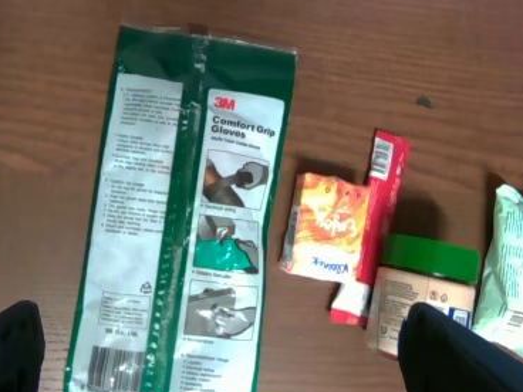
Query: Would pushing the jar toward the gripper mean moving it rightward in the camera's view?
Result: No
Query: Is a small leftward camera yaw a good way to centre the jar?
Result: No
